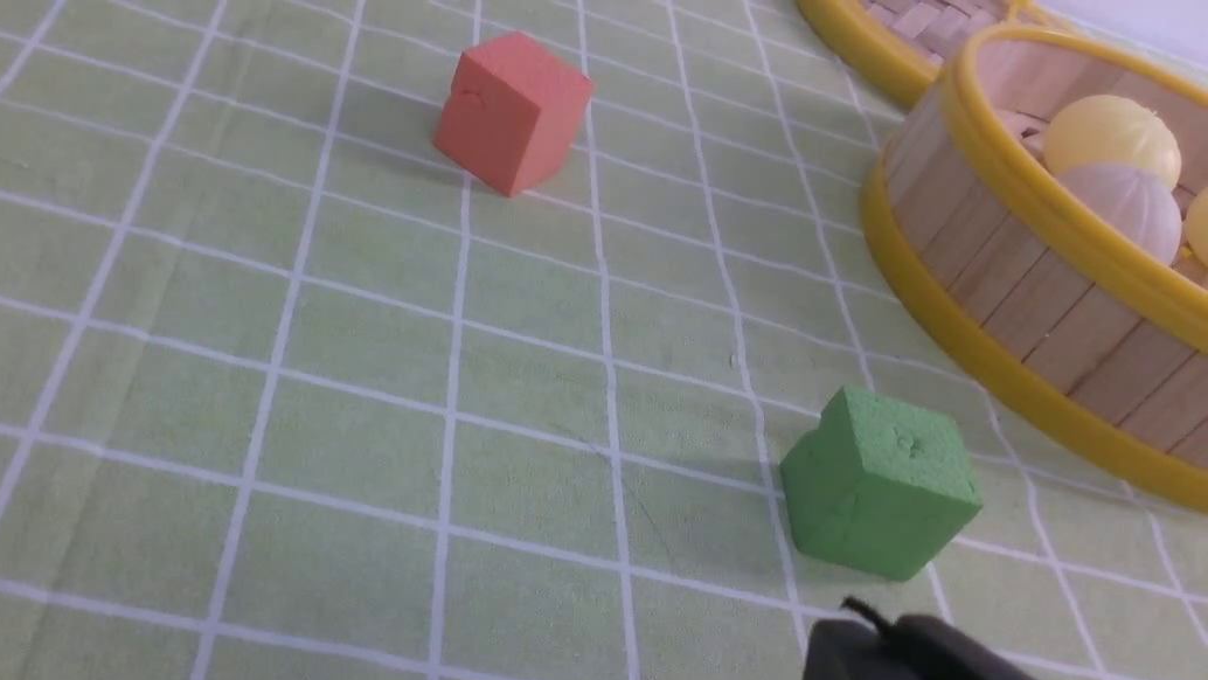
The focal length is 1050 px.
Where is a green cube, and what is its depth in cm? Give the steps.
Location: (882, 486)
Edge pixels: (785, 455), (973, 518)
Apparent span = sqrt((973 - 785)^2 + (518 - 455)^2) = 198 px
Actual span: about 5.2 cm
Depth = focal length * actual span / apparent span = 1050 * 5.2 / 198 = 27.6 cm
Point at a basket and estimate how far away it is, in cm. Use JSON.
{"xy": [1033, 305], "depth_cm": 35.7}
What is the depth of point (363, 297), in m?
0.298
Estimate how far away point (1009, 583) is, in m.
0.307
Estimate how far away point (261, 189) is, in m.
0.317
